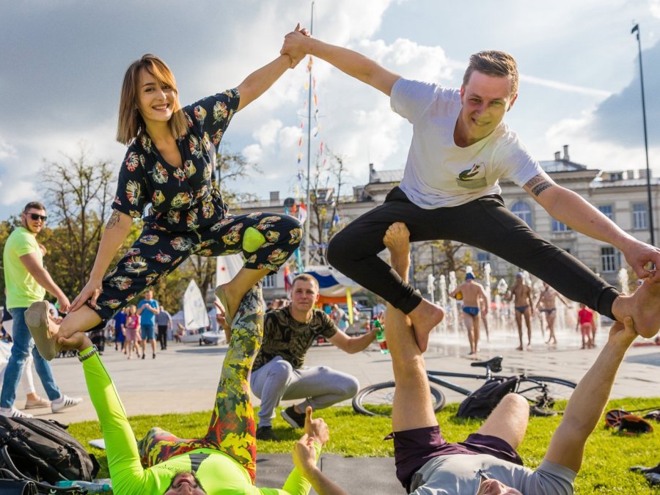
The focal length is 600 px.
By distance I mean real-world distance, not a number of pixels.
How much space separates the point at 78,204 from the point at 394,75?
36.5 m

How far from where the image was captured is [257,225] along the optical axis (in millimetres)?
3689

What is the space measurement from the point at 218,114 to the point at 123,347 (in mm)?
19659

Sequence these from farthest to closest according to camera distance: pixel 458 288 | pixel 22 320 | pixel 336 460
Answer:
pixel 458 288 → pixel 22 320 → pixel 336 460

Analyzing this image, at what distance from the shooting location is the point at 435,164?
367 centimetres

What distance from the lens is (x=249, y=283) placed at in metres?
3.78

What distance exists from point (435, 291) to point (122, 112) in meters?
45.7

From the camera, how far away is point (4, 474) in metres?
3.44

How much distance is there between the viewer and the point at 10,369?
19.9 feet

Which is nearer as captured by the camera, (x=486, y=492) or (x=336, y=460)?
(x=486, y=492)

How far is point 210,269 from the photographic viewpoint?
41.4 m

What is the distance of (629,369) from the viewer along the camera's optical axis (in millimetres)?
10237

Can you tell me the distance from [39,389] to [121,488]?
810 cm

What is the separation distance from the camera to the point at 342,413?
6.68m

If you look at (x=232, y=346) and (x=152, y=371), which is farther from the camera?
(x=152, y=371)

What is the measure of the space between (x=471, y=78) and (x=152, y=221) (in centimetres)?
207

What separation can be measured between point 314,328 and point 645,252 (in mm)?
3599

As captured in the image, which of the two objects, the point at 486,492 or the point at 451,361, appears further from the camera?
the point at 451,361

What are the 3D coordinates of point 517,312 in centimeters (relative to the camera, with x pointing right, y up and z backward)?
(486, -169, -1591)

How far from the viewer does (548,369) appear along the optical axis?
10.3 m

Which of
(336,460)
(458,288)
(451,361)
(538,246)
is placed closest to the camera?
(538,246)

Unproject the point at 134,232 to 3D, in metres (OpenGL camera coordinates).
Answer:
(-13.40, 1.06, -40.87)

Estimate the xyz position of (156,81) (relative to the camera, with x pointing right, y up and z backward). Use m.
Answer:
(-1.02, 0.97, -3.51)
